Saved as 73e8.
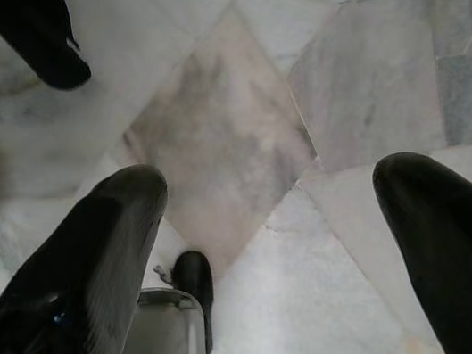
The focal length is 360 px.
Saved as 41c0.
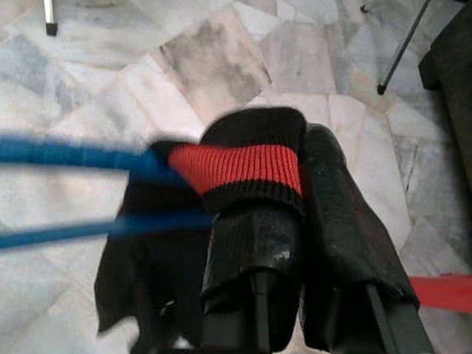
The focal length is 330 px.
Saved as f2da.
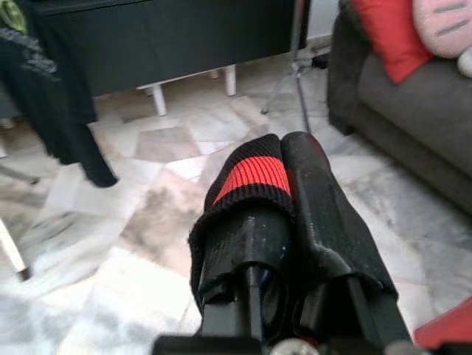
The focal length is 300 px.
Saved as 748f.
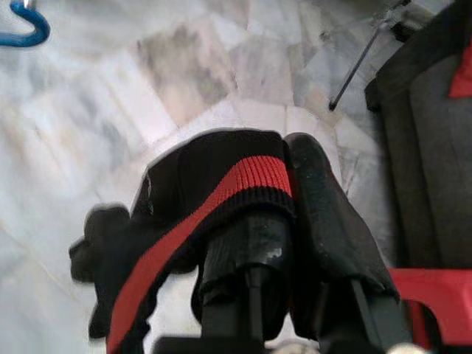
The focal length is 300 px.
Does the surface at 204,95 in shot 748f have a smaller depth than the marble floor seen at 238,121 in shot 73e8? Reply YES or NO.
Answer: NO
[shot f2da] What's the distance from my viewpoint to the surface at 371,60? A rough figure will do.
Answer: around 39 inches
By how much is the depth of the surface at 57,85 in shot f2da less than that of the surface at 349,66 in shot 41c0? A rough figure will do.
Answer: 19 inches
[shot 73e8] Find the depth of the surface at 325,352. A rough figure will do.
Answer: around 25 inches
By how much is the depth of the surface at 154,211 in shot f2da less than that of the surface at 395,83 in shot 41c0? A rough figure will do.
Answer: 6 inches
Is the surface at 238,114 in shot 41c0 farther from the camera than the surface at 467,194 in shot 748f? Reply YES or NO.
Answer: NO
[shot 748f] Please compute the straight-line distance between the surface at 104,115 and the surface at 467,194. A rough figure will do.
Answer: around 41 inches
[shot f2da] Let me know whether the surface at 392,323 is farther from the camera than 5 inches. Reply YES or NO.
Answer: NO
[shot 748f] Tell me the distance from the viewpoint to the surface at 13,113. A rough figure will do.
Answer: around 29 inches
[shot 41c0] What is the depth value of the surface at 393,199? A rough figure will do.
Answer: around 40 inches
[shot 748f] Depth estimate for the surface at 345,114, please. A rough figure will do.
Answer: around 50 inches
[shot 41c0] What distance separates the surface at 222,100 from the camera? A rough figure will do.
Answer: around 38 inches
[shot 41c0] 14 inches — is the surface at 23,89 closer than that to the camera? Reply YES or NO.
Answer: NO
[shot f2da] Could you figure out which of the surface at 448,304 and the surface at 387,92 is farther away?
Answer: the surface at 387,92
